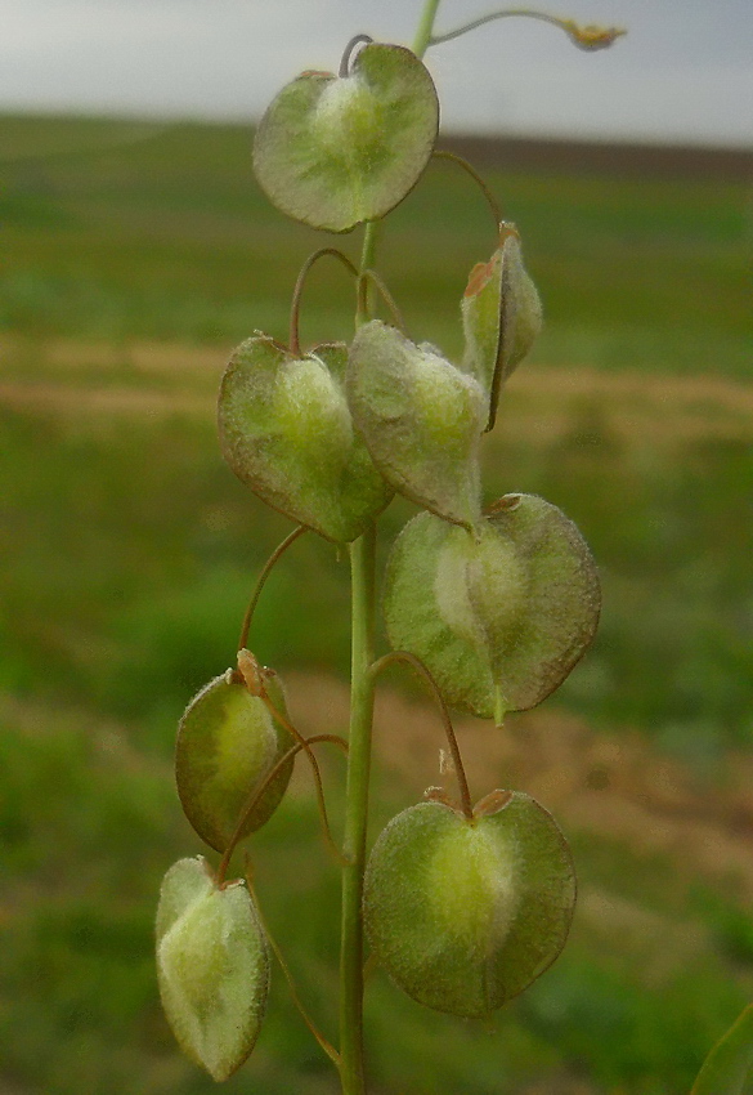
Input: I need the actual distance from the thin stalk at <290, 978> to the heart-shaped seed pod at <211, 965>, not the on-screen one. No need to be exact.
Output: About 7mm.
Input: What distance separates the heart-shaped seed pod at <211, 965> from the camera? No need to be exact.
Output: About 108mm.
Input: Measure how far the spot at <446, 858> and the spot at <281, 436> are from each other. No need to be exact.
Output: About 24mm.
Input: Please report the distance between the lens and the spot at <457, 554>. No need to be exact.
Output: About 103mm.
